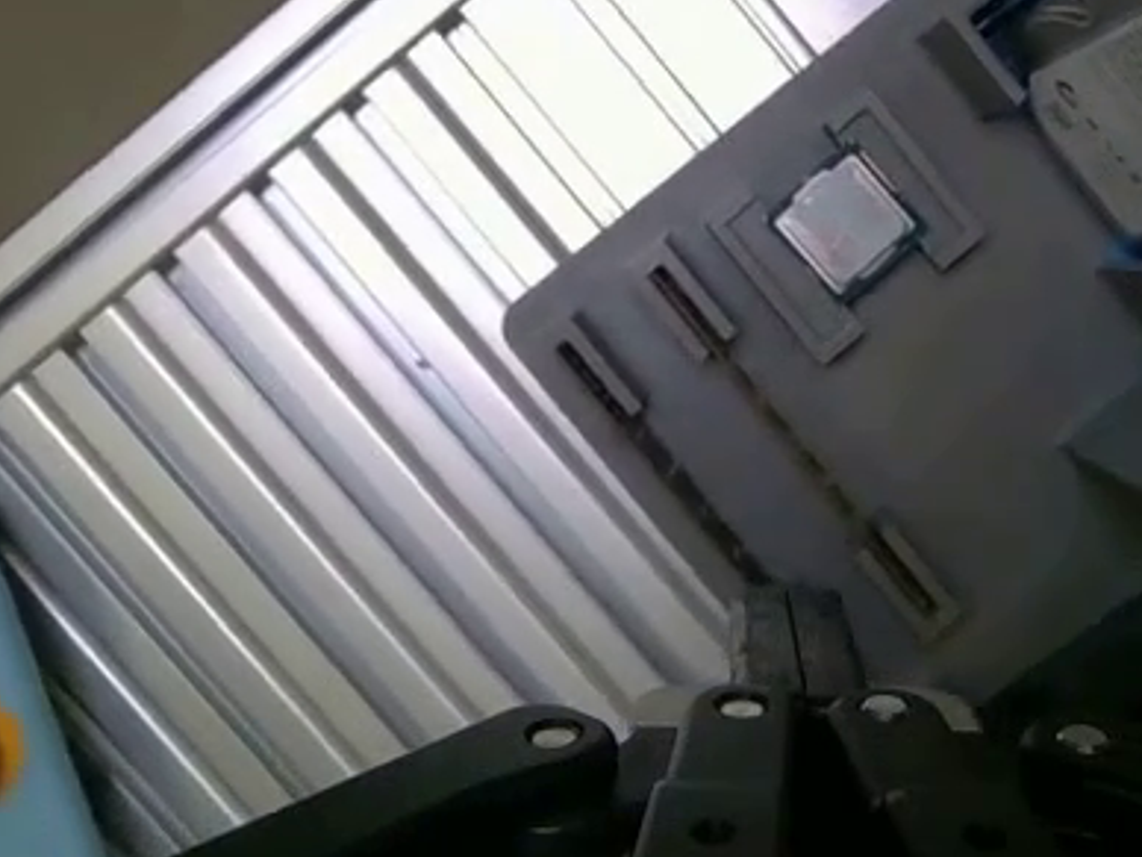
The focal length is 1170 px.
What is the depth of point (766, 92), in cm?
37.0
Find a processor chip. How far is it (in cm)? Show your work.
Location: (849, 222)
Opposite edges: (807, 180), (884, 266)
Span in pixels = sqrt((884 - 807)**2 + (266 - 180)**2) = 115 px
Physical span ~ 3.5 cm
Depth = focal length * physical span / span in pixels = 1170 * 3.5 / 115 = 35.6 cm
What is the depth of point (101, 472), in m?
0.376
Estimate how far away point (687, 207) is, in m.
0.362
